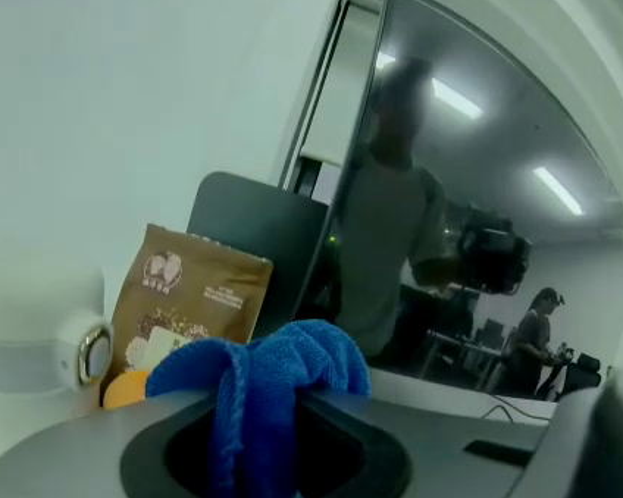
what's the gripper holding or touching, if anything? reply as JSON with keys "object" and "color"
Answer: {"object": "cloth", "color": "blue"}
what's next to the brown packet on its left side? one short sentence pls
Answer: A white rounded object with a silver round button-like part is to the left of the brown packet.
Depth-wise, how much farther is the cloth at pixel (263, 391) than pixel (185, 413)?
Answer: 2.2 centimetres
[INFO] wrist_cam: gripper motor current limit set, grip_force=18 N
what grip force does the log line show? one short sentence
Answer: The log shows a grip force of 18 N.
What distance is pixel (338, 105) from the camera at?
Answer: 51.9 centimetres
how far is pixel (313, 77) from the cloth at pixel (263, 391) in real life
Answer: 64.2 centimetres
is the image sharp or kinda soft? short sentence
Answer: The image is fairly soft and blurry, with little fine detail.
